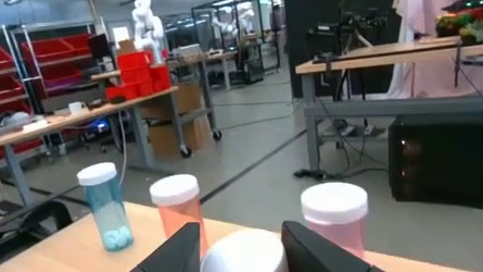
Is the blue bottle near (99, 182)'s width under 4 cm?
yes
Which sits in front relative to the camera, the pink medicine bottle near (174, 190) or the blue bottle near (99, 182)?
The nearer one is the pink medicine bottle.
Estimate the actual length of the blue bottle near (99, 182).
About 6.4 cm, I think.
